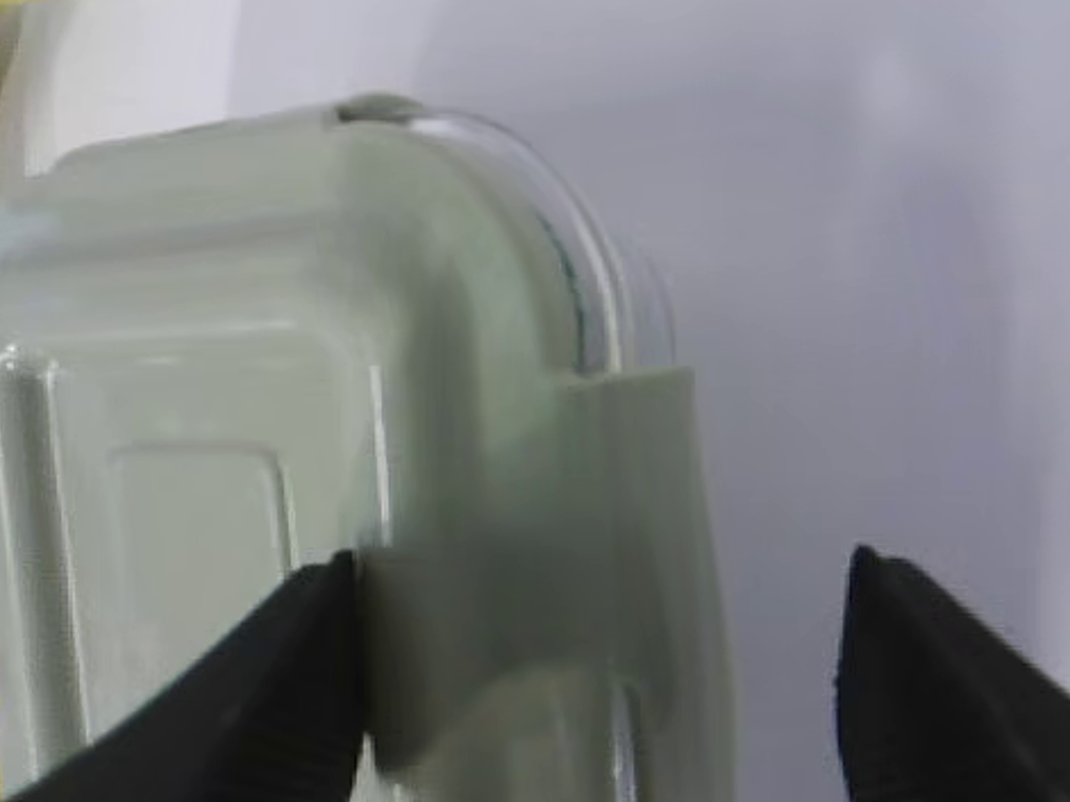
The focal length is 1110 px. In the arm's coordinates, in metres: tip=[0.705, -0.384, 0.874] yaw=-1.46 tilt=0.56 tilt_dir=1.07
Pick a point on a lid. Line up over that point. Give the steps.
Lid: pixel (219, 528)
Where the gripper would land: (598, 631)
Error right in the picture: about -0.043 m
Error up in the picture: about 0.009 m
Picture right, in the arm's axes = (cos(yaw), sin(yaw)) = (cos(-1.46), sin(-1.46)) = (0.111, -0.994)
Picture up, in the arm's axes = (-sin(yaw), cos(yaw)) = (0.994, 0.111)
Move = error right * picture right + error up * picture up = -0.043 * (0.111, -0.994) + 0.009 * (0.994, 0.111) = (0.004, 0.044) m
Target = tip + move = (0.705, -0.384) + (0.004, 0.044) = (0.709, -0.340) m
Length of the move = sqrt(0.004^2 + 0.044^2) = 0.044 m
Lined up already (within 0.02 m)? 0.044 >= 0.02, so no
